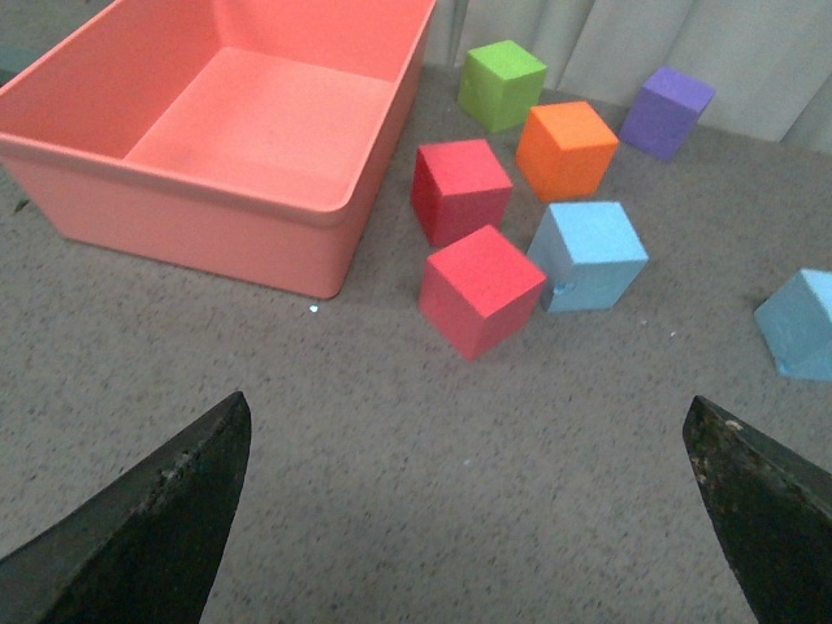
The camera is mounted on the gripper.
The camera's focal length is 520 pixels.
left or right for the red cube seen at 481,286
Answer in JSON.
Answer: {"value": "right"}
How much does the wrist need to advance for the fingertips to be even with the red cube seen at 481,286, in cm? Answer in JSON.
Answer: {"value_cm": 22.2}
